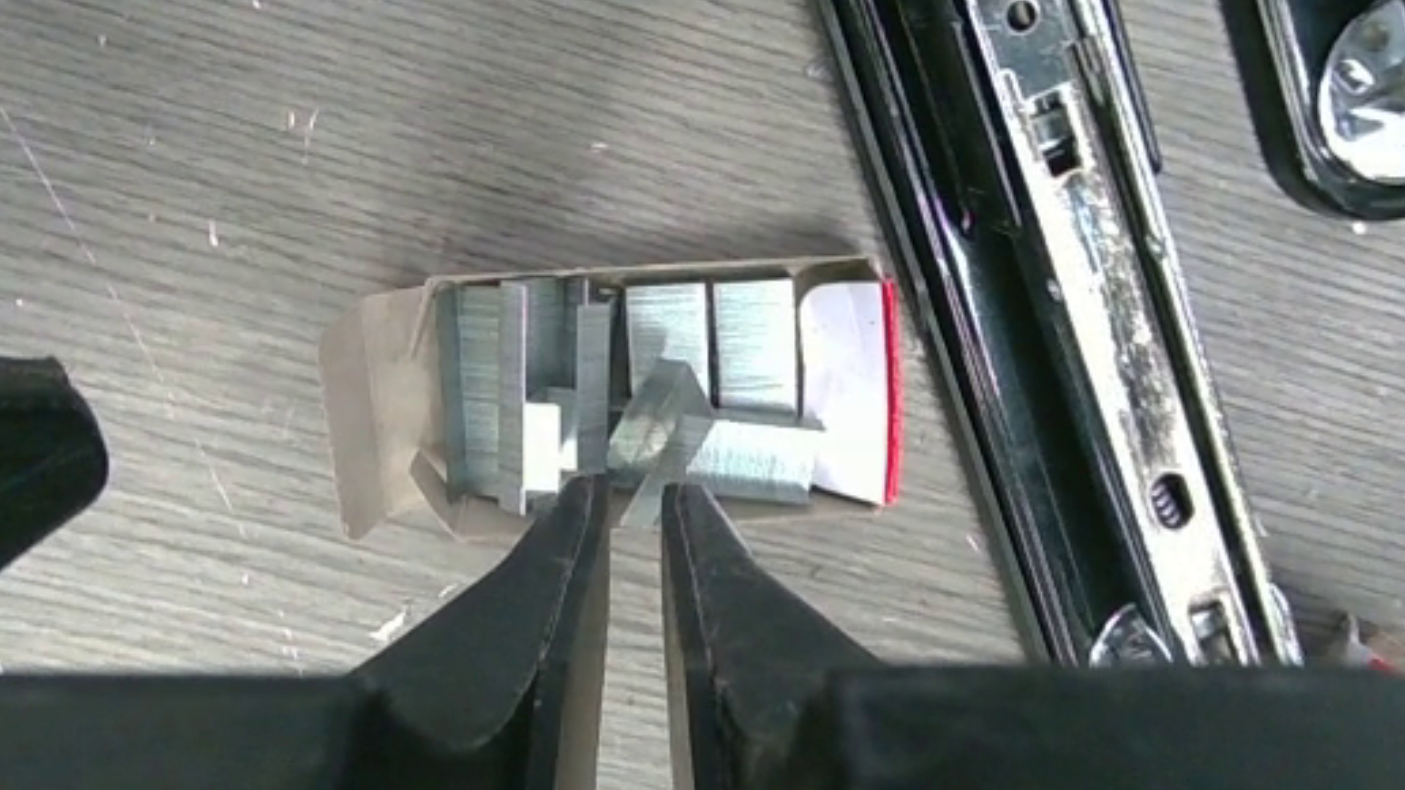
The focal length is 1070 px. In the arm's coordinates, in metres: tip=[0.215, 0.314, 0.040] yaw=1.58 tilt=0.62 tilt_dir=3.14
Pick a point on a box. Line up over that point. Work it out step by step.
Box: pixel (382, 344)
Going straight down, the gripper lands at: (634, 478)
Gap right in the picture: about -0.039 m
Gap up in the picture: about 0.018 m
Picture right, in the arm's axes = (cos(yaw), sin(yaw)) = (cos(1.58), sin(1.58)) = (-0.009, 1.000)
Picture up, in the arm's axes = (-sin(yaw), cos(yaw)) = (-1.000, -0.009)
Move = gap right * picture right + gap up * picture up = -0.039 * (-0.009, 1.000) + 0.018 * (-1.000, -0.009) = (-0.018, -0.039) m
New position = tip + move = (0.215, 0.314) + (-0.018, -0.039) = (0.197, 0.275) m
Length of the move = sqrt((-0.018)^2 + (-0.039)^2) = 0.043 m
Already lined up (within 0.02 m)? 0.043 >= 0.02, so no
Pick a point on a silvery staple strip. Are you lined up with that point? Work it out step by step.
Silvery staple strip: pixel (758, 309)
Going straight down, the gripper lands at: (634, 478)
Gap right in the picture: about 0.019 m
Gap up in the picture: about 0.024 m
Picture right, in the arm's axes = (cos(yaw), sin(yaw)) = (cos(1.58), sin(1.58)) = (-0.009, 1.000)
Picture up, in the arm's axes = (-sin(yaw), cos(yaw)) = (-1.000, -0.009)
Move = gap right * picture right + gap up * picture up = 0.019 * (-0.009, 1.000) + 0.024 * (-1.000, -0.009) = (-0.024, 0.019) m
New position = tip + move = (0.215, 0.314) + (-0.024, 0.019) = (0.191, 0.333) m
Length of the move = sqrt((-0.024)^2 + 0.019^2) = 0.031 m
Lined up (within 0.02 m)? 0.031 >= 0.02, so no
